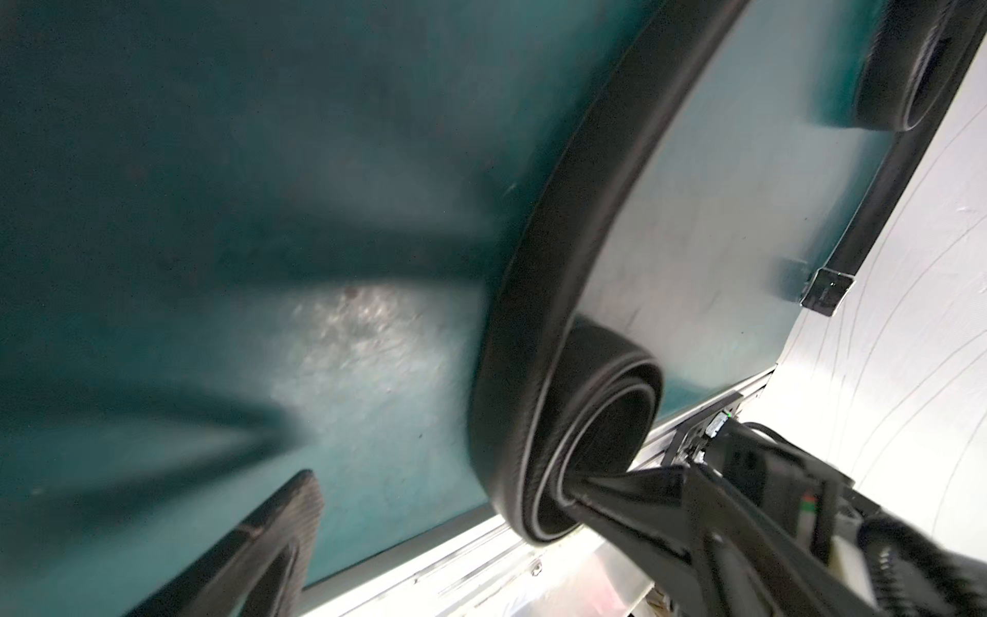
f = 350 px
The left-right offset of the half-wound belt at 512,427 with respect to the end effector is 0.8 cm to the right.
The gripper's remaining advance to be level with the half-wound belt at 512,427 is 3.1 cm.
